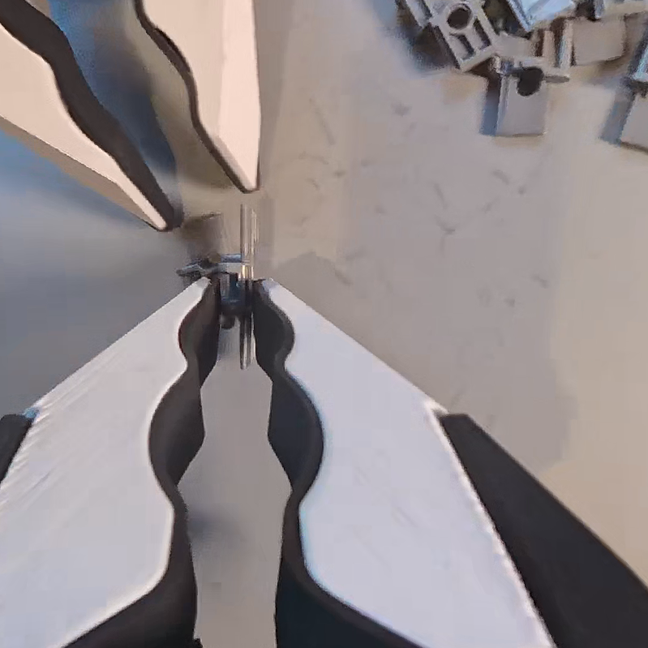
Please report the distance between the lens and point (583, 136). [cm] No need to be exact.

16 cm

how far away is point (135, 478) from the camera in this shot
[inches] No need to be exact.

3 in

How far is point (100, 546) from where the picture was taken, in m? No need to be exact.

0.07 m

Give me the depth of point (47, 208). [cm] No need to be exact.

18 cm

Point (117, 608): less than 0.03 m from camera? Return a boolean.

false

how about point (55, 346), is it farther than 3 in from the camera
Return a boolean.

true

